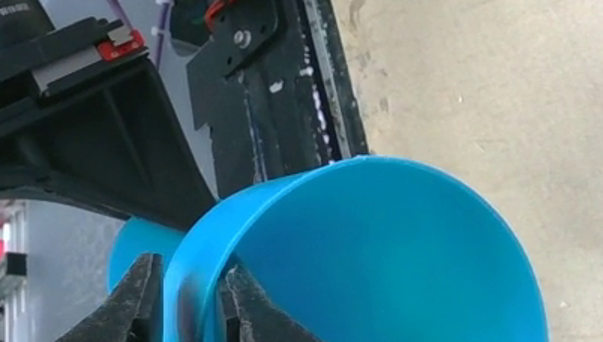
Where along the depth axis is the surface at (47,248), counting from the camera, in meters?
Roughly 0.723 m.

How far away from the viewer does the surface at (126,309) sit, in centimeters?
It's 10.1 cm away.

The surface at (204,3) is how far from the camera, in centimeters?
I'd say 53.6 cm.

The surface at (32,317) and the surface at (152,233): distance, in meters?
Best guess: 0.533 m.

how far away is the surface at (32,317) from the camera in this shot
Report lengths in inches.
28.7 in, roughly.

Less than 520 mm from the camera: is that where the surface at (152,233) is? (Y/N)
Y

